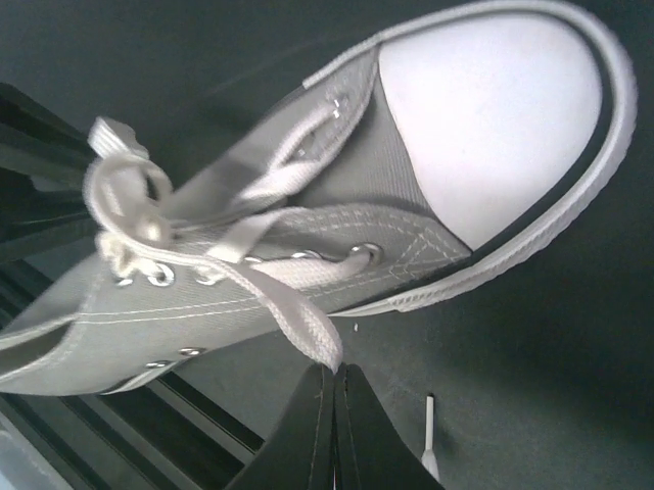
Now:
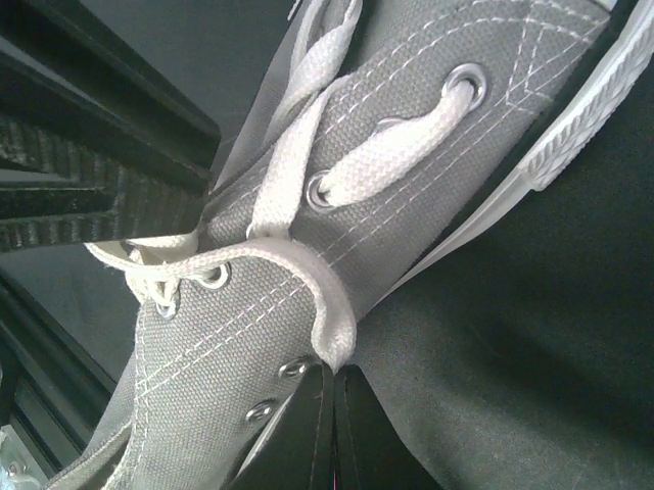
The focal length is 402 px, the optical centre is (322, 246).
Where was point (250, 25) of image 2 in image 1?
out of view
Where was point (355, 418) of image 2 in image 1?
on the gripper
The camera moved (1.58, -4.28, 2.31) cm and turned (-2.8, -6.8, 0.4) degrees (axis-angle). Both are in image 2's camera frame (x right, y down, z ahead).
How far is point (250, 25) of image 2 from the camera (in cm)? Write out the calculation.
Same point in image 1: out of view, so can't triangulate
Depth by eye ≈ 16.1 cm
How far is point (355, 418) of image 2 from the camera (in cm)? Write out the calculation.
Same point in image 1: it moves with the camera, so can't triangulate
Depth by eye ≈ 6.7 cm
